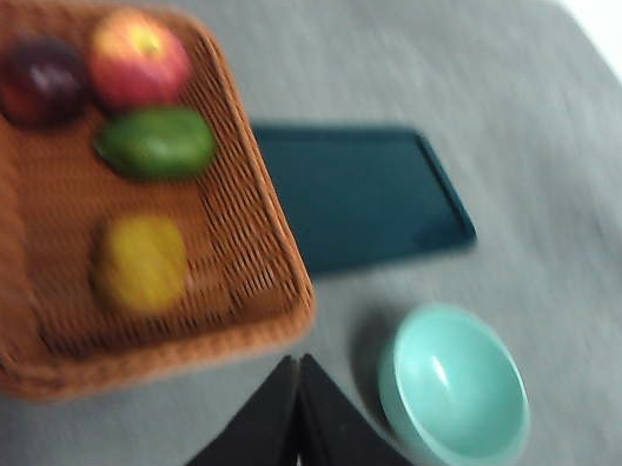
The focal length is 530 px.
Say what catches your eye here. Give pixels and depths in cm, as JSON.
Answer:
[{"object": "yellow-brown fruit", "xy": [141, 265], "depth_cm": 32.1}]

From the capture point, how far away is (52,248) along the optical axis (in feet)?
1.14

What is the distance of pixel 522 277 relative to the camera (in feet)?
1.90

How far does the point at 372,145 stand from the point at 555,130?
362 mm

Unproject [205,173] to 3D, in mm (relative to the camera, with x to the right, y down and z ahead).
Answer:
(-84, -47, 423)

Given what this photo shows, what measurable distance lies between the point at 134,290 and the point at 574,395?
433 millimetres

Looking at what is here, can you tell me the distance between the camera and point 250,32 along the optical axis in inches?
22.52

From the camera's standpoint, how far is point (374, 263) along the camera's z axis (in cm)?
48.6

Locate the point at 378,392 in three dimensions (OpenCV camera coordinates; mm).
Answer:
(53, 126, 422)

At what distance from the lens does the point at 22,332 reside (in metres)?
0.30

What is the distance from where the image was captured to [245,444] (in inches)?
3.27

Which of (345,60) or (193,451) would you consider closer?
(193,451)

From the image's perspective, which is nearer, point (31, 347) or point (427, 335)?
point (31, 347)

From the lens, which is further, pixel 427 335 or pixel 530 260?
pixel 530 260

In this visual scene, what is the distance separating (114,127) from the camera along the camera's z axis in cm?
36.8

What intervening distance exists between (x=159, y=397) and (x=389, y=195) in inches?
11.93

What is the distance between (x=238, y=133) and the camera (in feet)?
1.33

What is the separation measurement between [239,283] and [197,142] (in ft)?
0.35
